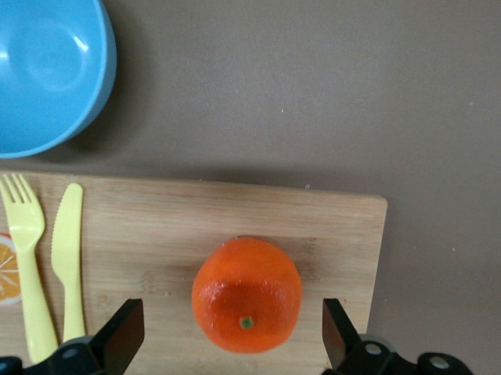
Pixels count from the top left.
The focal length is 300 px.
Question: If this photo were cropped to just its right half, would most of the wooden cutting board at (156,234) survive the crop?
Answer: no

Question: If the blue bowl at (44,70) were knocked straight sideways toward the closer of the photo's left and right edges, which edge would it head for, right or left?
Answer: left

